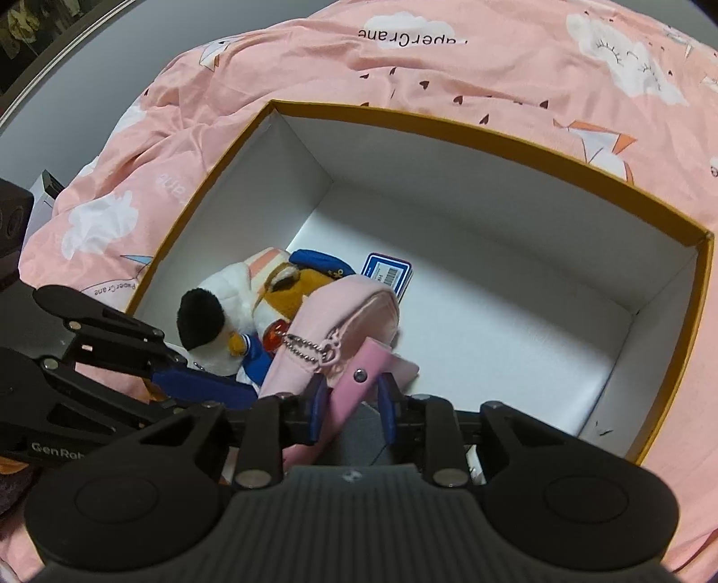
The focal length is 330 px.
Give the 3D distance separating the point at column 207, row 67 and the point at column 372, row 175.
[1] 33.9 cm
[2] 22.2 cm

1

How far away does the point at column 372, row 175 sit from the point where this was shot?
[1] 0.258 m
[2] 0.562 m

1

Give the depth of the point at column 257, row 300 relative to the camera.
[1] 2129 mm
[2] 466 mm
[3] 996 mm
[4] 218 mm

4

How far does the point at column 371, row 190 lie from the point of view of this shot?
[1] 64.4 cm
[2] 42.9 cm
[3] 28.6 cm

3

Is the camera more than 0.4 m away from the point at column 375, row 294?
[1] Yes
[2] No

2

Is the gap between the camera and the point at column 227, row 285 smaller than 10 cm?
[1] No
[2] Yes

1

